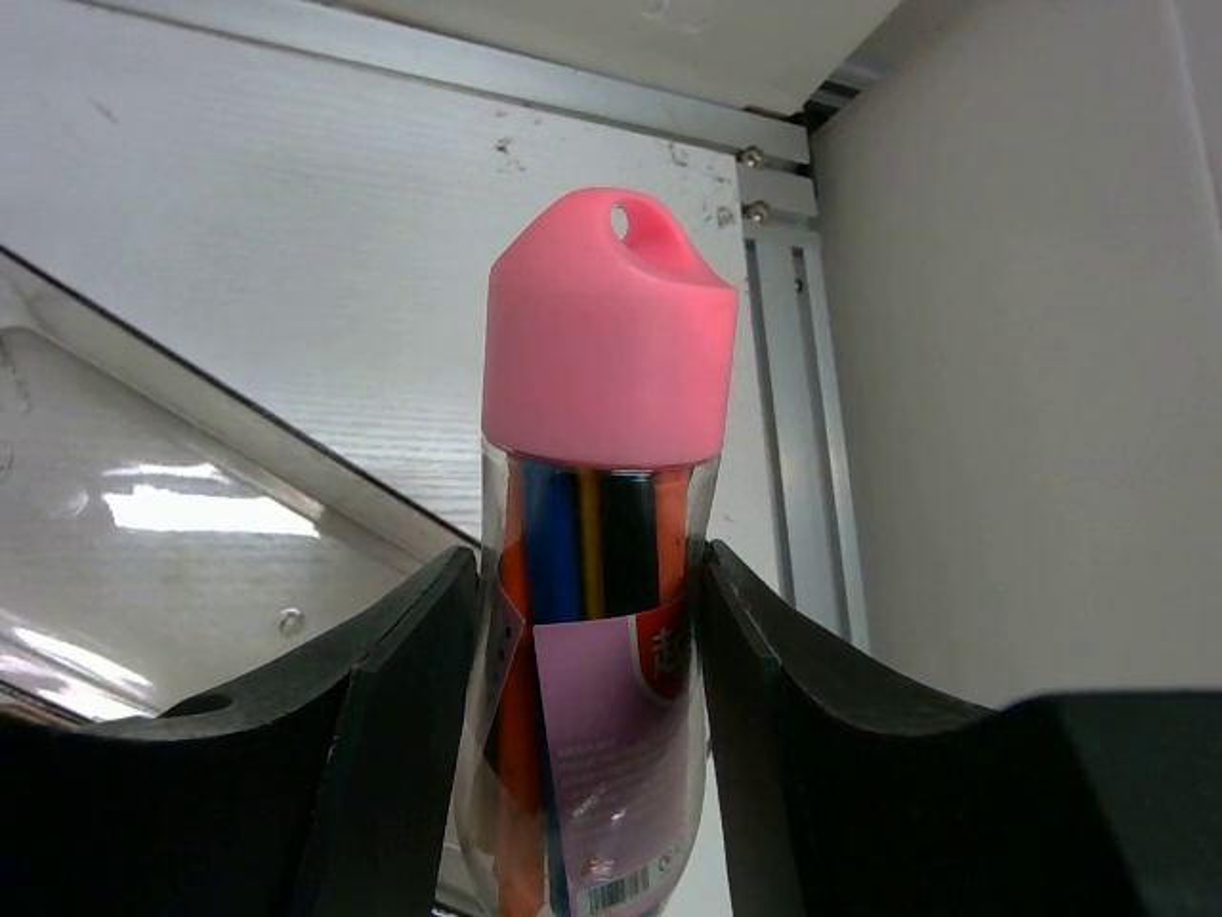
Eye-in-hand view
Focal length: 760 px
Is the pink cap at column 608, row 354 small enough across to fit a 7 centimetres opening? yes
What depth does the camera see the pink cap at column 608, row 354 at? 111 millimetres
